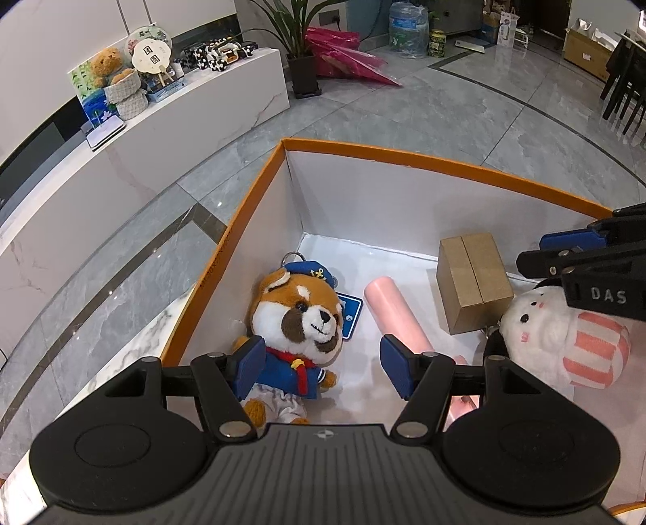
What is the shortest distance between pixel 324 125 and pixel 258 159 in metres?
0.313

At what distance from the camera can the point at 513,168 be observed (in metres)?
0.914

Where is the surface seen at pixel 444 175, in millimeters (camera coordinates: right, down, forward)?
(82, -65, 186)

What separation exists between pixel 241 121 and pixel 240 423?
1.258 m

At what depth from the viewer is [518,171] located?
90.2cm

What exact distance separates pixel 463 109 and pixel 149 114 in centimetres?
130.8

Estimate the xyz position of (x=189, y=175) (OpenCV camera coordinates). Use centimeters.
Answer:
(-52.3, -36.8, 104.1)

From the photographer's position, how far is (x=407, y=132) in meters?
1.055

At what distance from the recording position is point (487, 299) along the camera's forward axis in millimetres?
183

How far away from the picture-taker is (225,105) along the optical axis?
3.254 ft

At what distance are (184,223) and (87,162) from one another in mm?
418

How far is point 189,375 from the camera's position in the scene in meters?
0.088

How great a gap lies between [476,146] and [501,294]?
1057 millimetres

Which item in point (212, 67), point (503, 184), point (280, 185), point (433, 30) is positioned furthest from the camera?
point (433, 30)

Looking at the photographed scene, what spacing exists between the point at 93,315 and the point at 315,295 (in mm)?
916

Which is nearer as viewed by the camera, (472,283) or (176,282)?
(472,283)

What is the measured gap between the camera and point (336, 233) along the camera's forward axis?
28.5cm

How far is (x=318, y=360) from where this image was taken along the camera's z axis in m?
0.199

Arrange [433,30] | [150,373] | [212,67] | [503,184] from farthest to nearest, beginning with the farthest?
[433,30], [212,67], [503,184], [150,373]

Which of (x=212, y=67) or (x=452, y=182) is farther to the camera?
(x=212, y=67)

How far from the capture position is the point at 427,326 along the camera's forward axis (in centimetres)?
23.7

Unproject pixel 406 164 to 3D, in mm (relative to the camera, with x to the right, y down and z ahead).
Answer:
(55, -72, 191)
